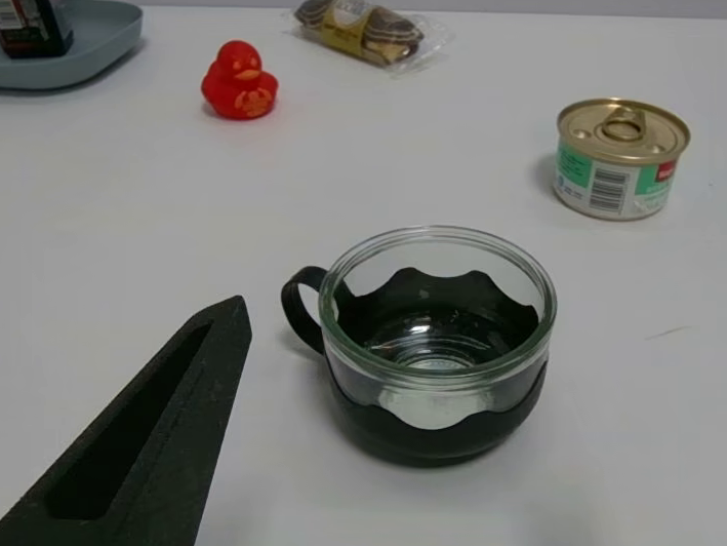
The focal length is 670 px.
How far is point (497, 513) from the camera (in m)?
0.213
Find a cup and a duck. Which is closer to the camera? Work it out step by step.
Cup: pixel (431, 335), depth ≈ 25.6 cm
Duck: pixel (239, 88), depth ≈ 40.0 cm
Depths: 25.6 < 40.0
Closer to the camera: cup
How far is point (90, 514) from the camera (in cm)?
7.9
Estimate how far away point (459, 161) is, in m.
0.382
